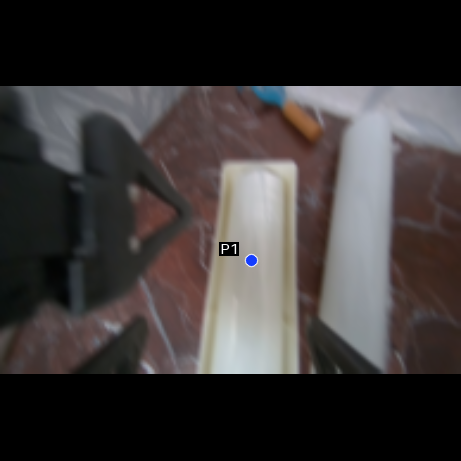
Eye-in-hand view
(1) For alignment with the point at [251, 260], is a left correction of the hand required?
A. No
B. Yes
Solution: A.
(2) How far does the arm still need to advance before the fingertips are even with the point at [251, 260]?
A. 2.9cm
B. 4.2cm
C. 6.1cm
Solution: C.
